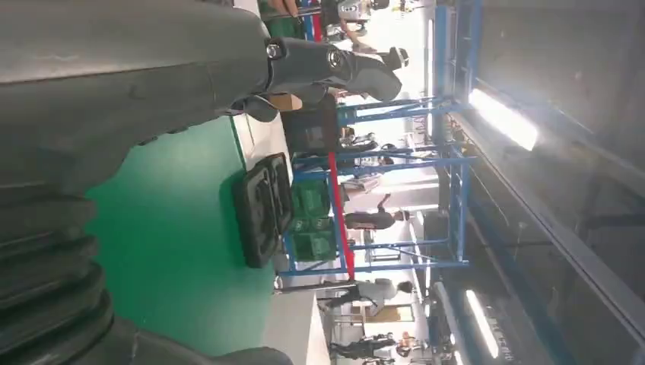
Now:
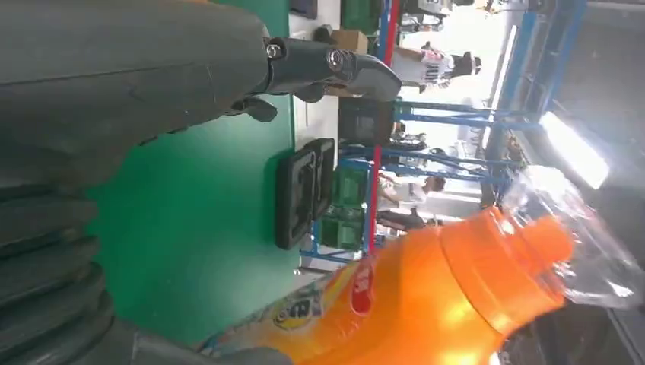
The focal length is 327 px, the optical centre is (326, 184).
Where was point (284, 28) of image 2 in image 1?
hidden
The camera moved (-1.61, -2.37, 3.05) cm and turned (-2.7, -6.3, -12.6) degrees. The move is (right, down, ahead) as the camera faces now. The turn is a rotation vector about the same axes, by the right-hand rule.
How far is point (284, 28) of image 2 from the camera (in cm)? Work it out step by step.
Match in image 1: hidden, so can't triangulate
Estimated depth ≈ 73.0 cm
